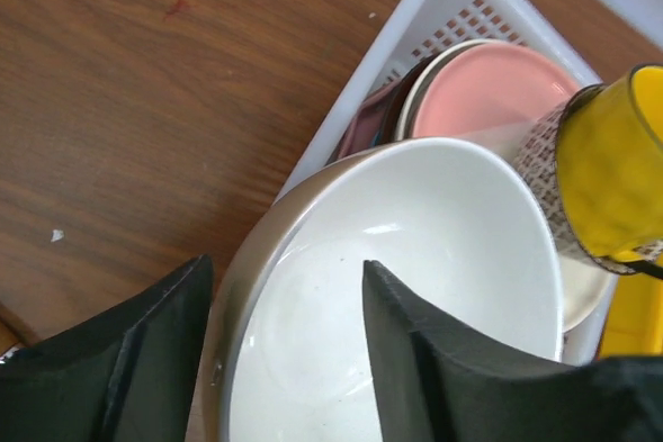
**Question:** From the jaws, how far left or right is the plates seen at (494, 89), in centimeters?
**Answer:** 14.2 cm to the right.

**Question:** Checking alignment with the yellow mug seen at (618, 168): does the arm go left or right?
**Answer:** Right.

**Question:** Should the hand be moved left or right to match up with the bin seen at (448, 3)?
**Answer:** Right.

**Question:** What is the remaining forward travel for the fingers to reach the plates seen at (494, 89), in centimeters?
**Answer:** Roughly 18.5 cm.

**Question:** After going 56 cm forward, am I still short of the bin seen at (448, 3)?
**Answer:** No.

